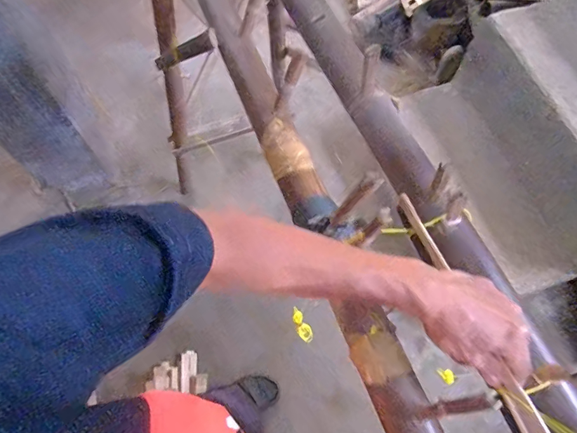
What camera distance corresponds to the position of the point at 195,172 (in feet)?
4.239

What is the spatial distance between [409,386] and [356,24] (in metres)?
1.590

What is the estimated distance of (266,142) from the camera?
1.535ft

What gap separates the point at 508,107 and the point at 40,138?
1.295 meters

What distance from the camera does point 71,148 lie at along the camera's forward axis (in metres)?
1.158

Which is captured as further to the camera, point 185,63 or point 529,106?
point 529,106

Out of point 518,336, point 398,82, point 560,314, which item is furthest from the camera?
point 398,82

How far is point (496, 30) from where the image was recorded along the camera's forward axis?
1.100 meters

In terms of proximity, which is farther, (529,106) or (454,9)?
(454,9)

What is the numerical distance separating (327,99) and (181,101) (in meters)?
0.579

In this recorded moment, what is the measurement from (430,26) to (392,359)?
1.567m

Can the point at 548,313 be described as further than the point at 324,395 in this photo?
Yes

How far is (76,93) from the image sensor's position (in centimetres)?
117.4

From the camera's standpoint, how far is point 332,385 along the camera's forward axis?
3.881 ft

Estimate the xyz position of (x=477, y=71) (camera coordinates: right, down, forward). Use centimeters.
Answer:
(56.8, -43.5, 118.6)

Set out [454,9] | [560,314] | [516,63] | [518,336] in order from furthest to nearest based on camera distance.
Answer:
[454,9] → [560,314] → [516,63] → [518,336]

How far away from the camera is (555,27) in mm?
1056

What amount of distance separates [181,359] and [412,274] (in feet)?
3.066

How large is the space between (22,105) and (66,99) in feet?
0.664

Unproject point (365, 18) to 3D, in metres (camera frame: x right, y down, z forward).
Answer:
(0.315, -0.807, 1.615)

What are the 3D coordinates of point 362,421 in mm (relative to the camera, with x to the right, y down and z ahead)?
(209, 576, 1105)

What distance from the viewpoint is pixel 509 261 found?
41.09 inches

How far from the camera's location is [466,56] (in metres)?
1.222
